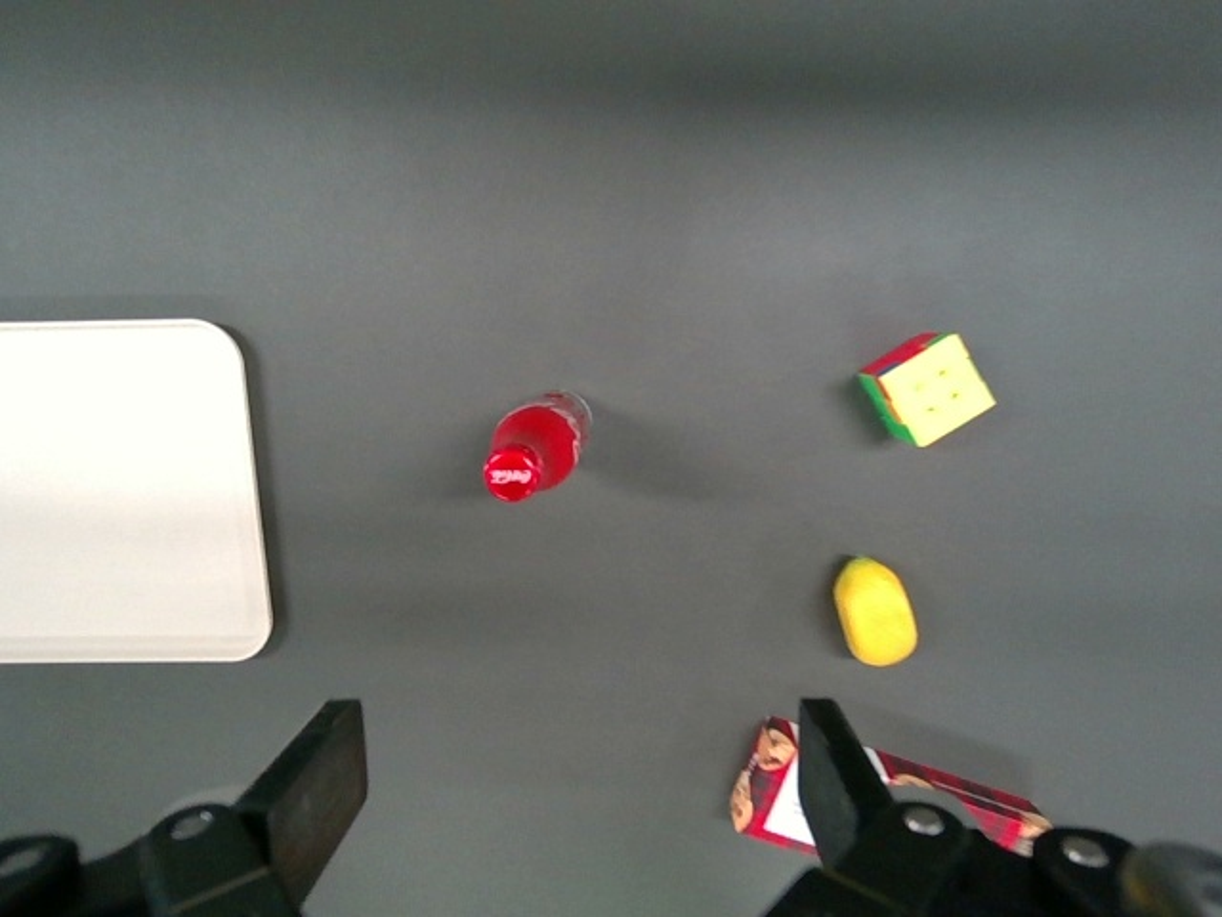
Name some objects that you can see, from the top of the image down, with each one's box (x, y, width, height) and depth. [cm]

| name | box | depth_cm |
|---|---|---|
| white tray | [0, 319, 271, 344] | 56.5 |
| rubik's cube | [857, 332, 138, 115] | 48.3 |
| red bottle | [483, 392, 109, 110] | 40.5 |
| yellow mango | [834, 556, 84, 111] | 52.3 |

